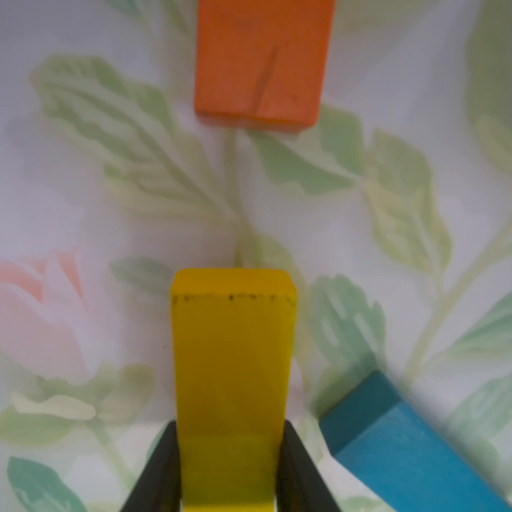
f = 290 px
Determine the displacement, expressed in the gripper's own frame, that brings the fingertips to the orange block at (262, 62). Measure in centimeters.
Right: 0.6 cm, up: 9.6 cm and forward: 1.2 cm
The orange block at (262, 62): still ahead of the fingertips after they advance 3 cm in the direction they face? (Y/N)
N
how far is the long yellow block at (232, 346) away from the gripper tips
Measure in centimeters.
About 4.0 cm
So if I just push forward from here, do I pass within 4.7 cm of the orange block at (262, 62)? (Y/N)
N
